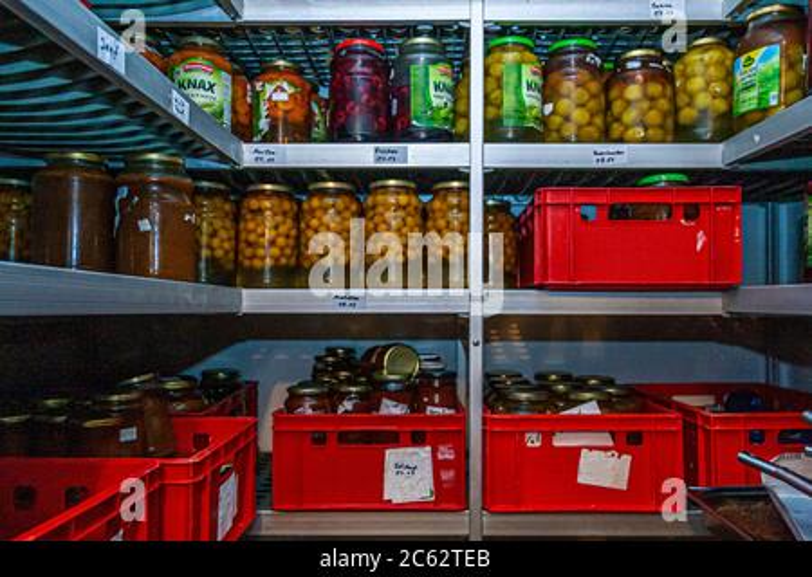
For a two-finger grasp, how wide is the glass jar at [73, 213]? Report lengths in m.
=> Approximately 0.12 m
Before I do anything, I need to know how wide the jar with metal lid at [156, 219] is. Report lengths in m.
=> Approximately 0.12 m
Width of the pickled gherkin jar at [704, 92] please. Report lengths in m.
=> Approximately 0.11 m
